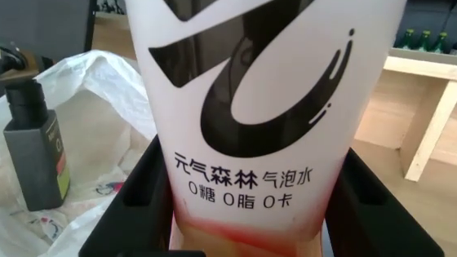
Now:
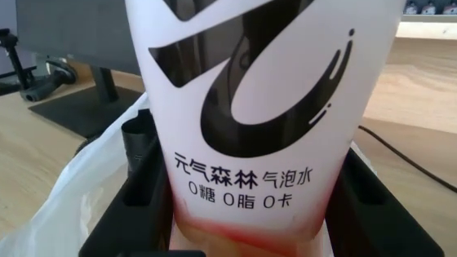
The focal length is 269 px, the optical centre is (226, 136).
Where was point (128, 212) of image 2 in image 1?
on the gripper
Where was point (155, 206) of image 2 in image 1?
on the gripper
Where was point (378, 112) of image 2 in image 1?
hidden
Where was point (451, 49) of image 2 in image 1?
hidden
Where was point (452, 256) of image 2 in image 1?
hidden
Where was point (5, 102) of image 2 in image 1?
out of view
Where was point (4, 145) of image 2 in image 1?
out of view
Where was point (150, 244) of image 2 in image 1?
on the gripper
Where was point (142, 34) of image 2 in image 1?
on the gripper
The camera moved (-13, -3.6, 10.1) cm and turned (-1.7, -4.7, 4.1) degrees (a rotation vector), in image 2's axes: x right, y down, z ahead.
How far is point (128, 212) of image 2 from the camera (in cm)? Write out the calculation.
Same point in image 1: it moves with the camera, so can't triangulate
Depth by eye: about 7.5 cm
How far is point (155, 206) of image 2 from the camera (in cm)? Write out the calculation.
Same point in image 1: it moves with the camera, so can't triangulate
Depth by eye: about 7.8 cm
